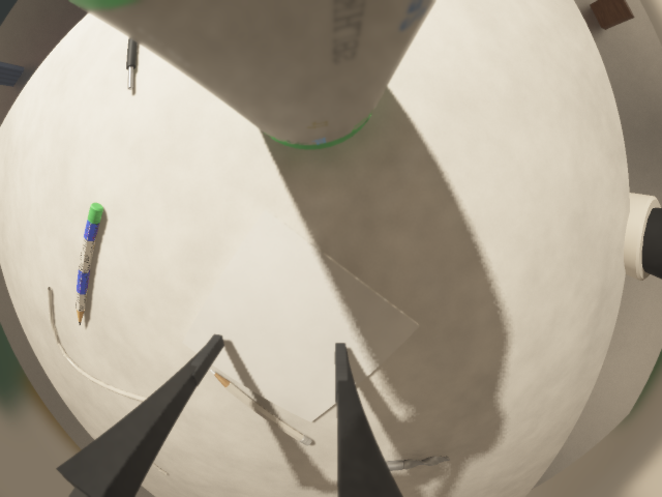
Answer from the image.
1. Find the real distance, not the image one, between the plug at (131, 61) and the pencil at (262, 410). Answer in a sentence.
Going straight from the plug at (131, 61) to the pencil at (262, 410) covers 26.1 cm.
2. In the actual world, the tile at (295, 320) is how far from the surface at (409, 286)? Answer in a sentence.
Taking depth into account, the tile at (295, 320) and the surface at (409, 286) are 6.7 cm apart.
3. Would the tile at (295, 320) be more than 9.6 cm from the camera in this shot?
yep
